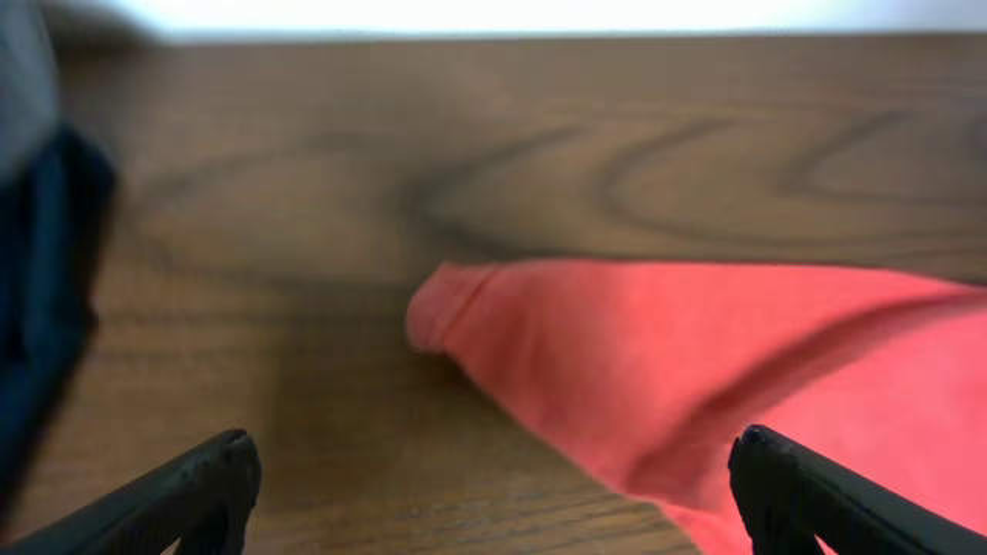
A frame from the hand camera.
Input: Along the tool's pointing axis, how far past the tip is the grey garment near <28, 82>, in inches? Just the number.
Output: 3.6
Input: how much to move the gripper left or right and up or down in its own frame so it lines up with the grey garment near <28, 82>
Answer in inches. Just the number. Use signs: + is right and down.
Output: (-5.6, -2.3)
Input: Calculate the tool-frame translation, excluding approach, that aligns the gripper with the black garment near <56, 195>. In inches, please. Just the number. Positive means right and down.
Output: (-5.8, -0.9)
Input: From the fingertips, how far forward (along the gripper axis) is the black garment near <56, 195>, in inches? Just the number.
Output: 3.6
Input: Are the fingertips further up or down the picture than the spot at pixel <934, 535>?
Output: up
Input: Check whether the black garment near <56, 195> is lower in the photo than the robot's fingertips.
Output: no
